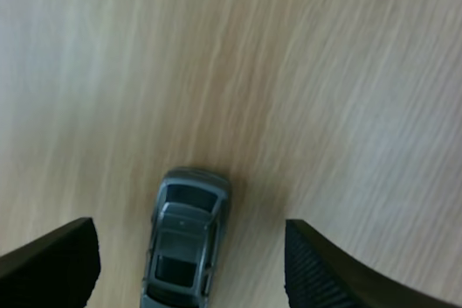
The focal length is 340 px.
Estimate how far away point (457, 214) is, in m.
0.128
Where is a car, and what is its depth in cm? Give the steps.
Location: (190, 210)
Endpoints: (149, 244), (216, 260)
Apparent size = √((216 - 149)² + (260 - 244)²) = 69 px
Physical size ≈ 2.4 cm
Depth = focal length × physical size / apparent size = 340 × 2.4 / 69 = 11.8 cm
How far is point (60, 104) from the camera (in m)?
0.125
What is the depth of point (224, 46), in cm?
11.7
